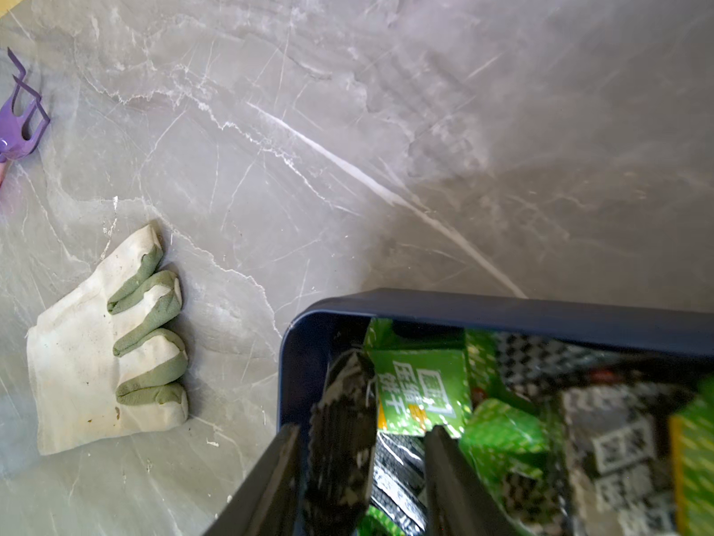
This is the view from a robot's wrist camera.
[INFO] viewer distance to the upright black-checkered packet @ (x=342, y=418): 10.0 cm
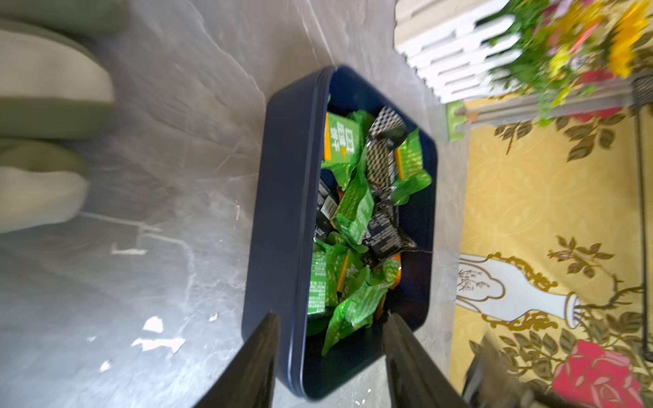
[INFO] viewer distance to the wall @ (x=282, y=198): 14.0 cm
